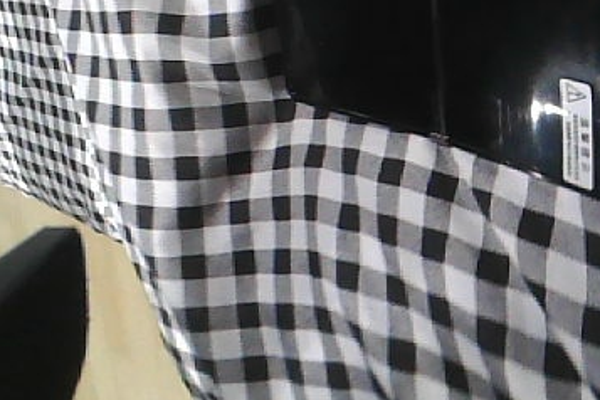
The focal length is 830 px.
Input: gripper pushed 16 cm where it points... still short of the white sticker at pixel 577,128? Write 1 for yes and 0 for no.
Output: 0
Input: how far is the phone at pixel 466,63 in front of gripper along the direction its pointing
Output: around 0.140 m
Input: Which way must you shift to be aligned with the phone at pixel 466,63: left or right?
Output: right
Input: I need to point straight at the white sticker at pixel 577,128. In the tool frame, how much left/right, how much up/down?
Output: 0.056 m to the right, 0.022 m down
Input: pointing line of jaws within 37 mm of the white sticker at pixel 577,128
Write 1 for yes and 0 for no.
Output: 0
